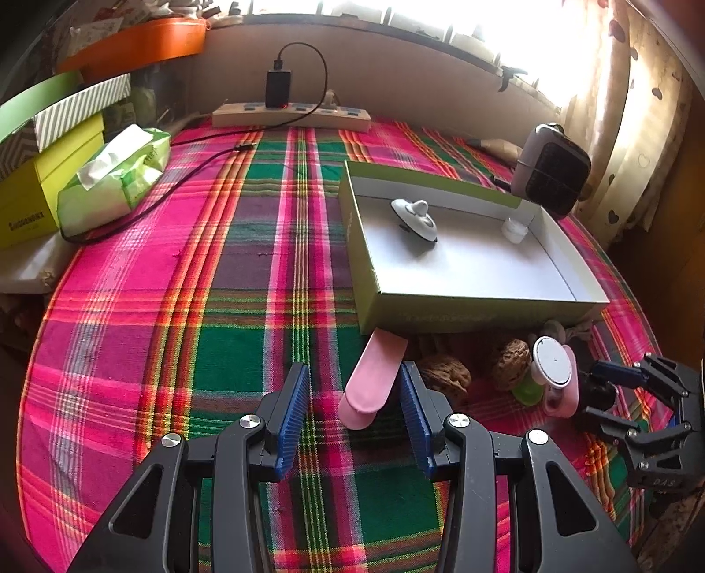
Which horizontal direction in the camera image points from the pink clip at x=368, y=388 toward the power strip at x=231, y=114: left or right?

left

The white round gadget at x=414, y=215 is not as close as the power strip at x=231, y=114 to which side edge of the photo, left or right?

left

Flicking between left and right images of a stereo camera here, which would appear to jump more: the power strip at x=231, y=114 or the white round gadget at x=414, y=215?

the white round gadget

